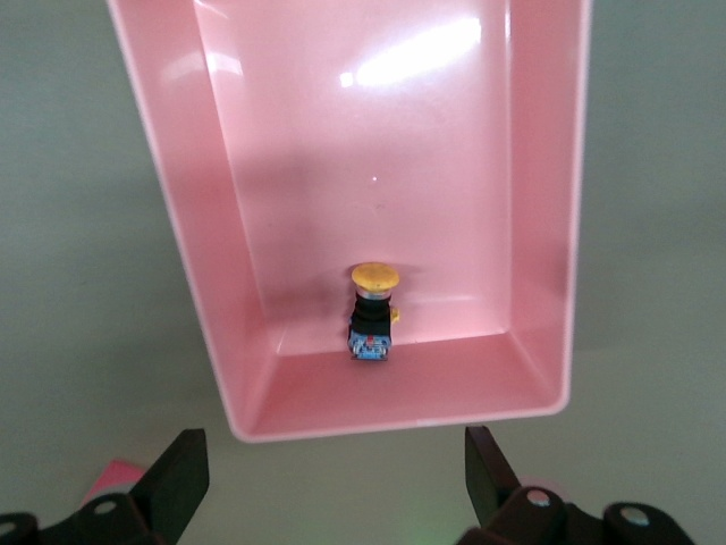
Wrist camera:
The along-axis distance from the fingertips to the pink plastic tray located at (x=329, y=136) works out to 188 mm.
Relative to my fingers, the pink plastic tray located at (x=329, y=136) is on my left.
